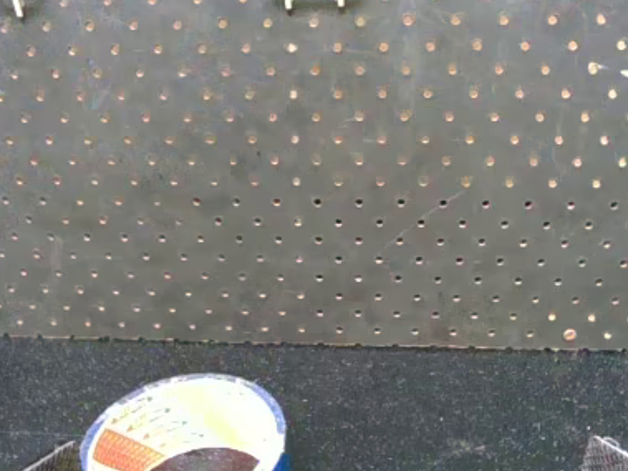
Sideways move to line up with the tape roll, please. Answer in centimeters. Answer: left 8.5
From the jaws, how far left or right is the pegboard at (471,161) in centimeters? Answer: right 7.7
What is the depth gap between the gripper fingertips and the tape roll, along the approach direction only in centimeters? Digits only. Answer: 14.0
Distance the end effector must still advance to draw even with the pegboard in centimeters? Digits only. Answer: 24.5
